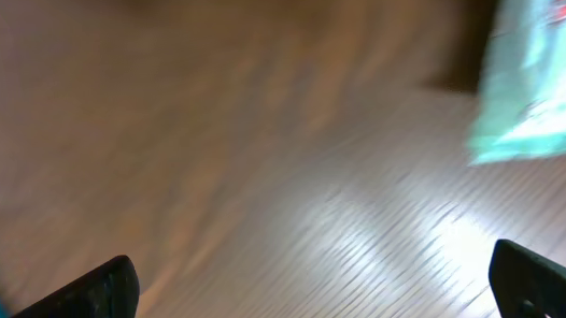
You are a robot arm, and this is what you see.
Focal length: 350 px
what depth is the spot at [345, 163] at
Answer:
approx. 18.9 centimetres
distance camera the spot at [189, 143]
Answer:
approx. 19.3 centimetres
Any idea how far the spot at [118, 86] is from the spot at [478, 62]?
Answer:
approx. 18.3 centimetres
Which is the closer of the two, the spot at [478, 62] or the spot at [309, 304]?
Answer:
the spot at [478, 62]
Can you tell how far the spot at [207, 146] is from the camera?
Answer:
approx. 19.3 centimetres
